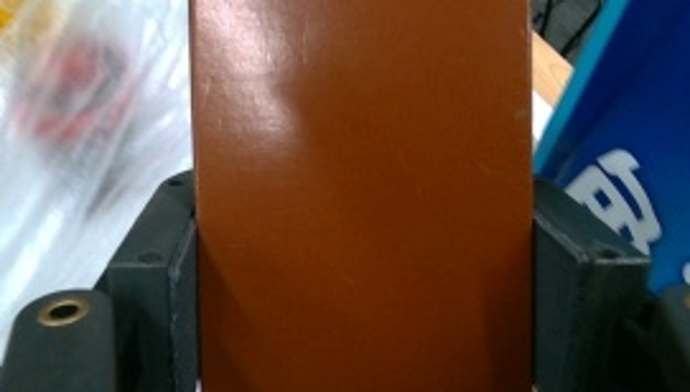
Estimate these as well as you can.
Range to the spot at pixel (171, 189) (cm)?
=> Approximately 9.0cm.
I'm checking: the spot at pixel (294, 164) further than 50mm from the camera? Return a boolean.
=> True
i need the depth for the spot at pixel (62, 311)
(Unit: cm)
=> 6.5cm from the camera.
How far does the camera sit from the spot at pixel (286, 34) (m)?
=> About 0.079m.
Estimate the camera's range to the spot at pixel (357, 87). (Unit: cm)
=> I'd say 8.0cm.
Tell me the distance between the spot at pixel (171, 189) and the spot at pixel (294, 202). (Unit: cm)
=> approx 2.3cm
